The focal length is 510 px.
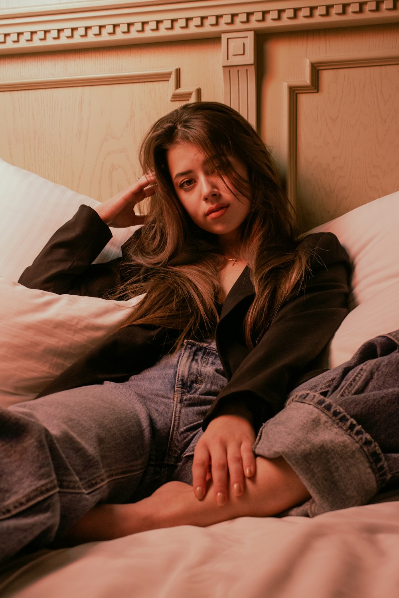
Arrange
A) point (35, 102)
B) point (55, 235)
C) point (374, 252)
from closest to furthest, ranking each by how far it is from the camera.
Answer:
point (374, 252) < point (55, 235) < point (35, 102)

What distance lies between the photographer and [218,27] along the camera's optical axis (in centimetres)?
136

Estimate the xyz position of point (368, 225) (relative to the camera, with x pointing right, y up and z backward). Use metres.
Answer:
(0.38, 0.16, -1.14)

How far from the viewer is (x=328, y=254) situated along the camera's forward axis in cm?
109

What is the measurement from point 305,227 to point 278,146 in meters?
0.23

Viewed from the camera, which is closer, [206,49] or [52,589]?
[52,589]

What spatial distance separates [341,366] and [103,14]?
120cm

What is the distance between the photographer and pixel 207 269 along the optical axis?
1.22 m

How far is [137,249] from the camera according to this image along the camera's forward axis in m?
1.30

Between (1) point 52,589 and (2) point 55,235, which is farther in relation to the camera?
(2) point 55,235

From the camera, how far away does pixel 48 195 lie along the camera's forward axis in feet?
4.42

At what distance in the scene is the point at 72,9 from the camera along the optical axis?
1.42 m

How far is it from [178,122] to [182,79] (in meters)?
0.25

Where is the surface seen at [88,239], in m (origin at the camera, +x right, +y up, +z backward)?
(-0.27, 0.15, -1.25)

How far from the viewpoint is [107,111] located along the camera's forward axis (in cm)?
148

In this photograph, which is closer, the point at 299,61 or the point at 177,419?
the point at 177,419

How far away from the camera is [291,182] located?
139 cm

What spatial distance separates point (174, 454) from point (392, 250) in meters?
0.59

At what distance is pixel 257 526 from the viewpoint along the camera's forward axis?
59cm

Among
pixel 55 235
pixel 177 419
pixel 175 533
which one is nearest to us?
pixel 175 533

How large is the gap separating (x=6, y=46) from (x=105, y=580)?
4.95 ft

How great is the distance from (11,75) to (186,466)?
131 cm

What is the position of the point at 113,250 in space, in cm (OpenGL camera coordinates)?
(-23, 13, -139)
